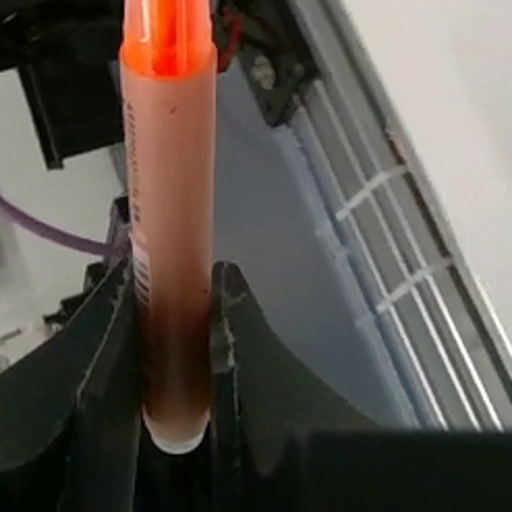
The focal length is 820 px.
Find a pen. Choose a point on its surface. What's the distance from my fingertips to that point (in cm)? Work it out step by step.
Where the fingertips would meet: at (181, 275), depth ≈ 14.9 cm
Pen: at (166, 57), depth ≈ 8.5 cm
Forward = object depth - fingertip depth = 8.5 - 14.9 = -6.4 cm
Right of the fingertips ≈ 0.1 cm
Down from the fingertips ≈ -3.0 cm
Distance = √(forward² + right² + down²) = √((-6.4)² + 0.1² + (-3.0)²) = 7.1 cm
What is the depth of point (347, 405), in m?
0.08
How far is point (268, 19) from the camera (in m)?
0.42
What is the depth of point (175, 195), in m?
0.10
